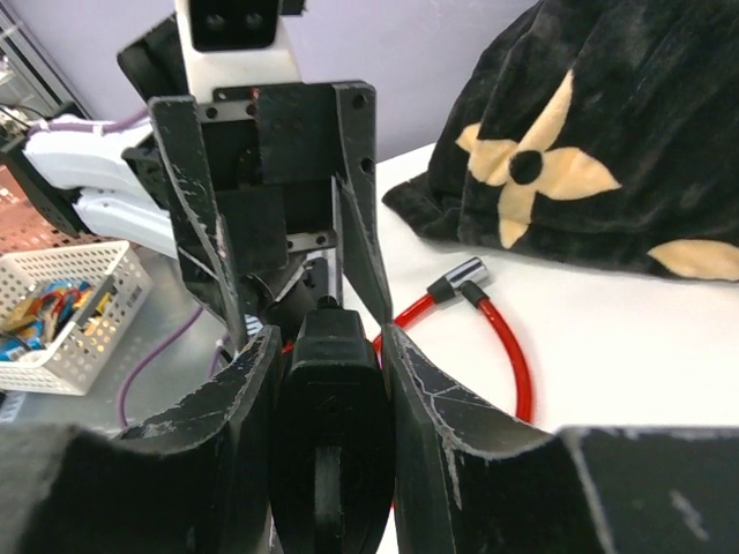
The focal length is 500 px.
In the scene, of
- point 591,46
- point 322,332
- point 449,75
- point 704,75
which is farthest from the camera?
point 449,75

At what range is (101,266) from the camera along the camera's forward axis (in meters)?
0.723

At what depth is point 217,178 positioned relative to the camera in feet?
0.843

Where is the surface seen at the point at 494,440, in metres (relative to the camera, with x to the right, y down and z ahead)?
(0.017, 0.022, 0.069)

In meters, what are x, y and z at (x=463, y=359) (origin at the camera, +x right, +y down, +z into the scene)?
(0.085, 0.075, 0.460)

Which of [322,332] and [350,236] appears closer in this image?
[322,332]

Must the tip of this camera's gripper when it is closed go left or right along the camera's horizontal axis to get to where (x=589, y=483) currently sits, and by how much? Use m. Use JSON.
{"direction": "right", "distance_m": 0.027}

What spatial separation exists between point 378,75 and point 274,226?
49.1 cm

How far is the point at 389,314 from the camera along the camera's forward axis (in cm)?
23.5

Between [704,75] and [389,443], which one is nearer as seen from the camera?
[389,443]

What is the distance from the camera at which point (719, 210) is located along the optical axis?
375 millimetres

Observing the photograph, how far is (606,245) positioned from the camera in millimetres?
453

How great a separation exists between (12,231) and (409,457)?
879mm

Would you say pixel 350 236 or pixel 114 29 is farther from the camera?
pixel 114 29

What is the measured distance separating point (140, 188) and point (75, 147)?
0.083 metres

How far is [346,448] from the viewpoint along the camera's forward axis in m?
0.109

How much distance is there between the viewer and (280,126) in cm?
25.3

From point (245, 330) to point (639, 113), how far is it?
1.114 feet

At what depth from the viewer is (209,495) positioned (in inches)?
2.56

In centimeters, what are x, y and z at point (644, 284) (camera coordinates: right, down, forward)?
(23.9, 0.7, 44.7)

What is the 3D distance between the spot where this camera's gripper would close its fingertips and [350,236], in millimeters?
113

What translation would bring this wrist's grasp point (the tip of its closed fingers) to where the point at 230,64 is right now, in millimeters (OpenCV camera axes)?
(-60, -125, 98)

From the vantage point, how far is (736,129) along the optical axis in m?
0.345

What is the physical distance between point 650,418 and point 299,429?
13.68 inches

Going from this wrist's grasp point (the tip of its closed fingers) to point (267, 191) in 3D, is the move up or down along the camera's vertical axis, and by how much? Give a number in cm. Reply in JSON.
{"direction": "up", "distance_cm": 6.3}

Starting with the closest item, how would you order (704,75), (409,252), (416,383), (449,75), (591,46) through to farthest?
1. (416,383)
2. (704,75)
3. (591,46)
4. (409,252)
5. (449,75)

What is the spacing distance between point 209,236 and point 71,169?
1.059 feet
